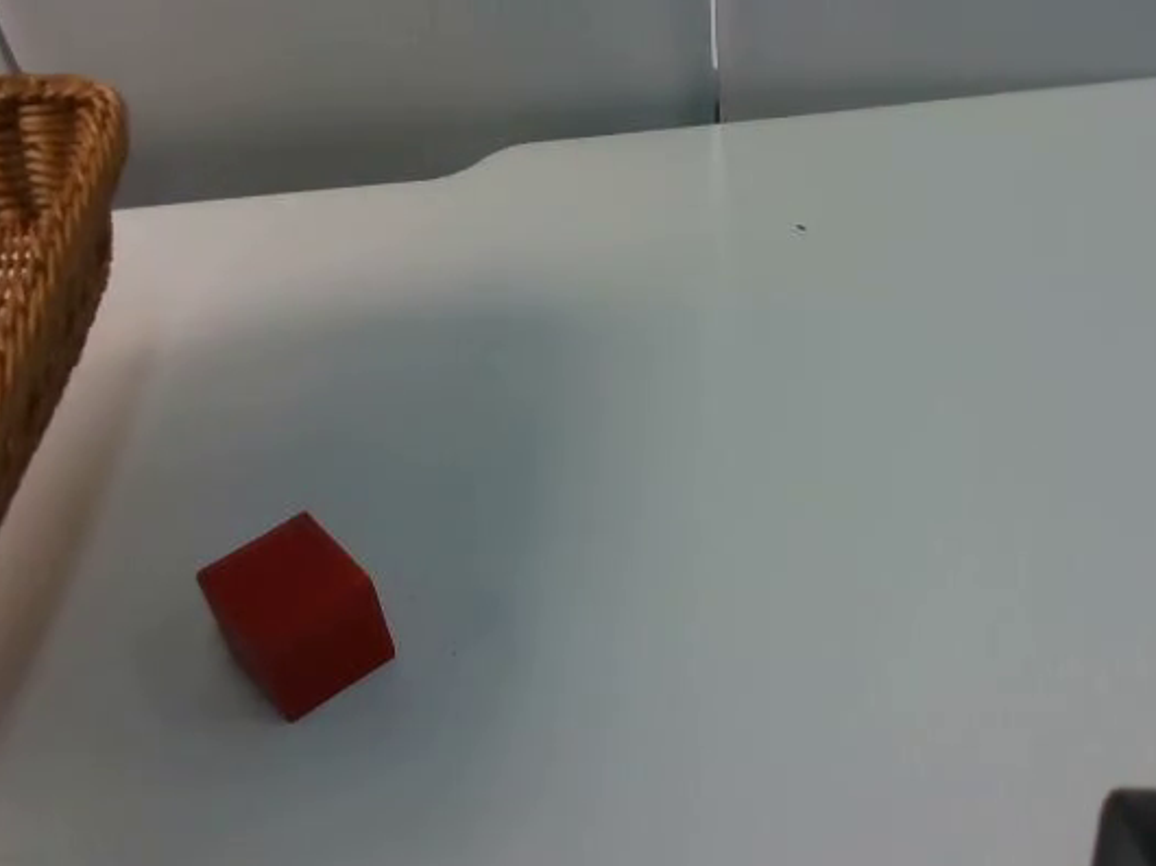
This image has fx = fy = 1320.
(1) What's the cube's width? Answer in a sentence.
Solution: The width across the cube works out to 6.1 cm.
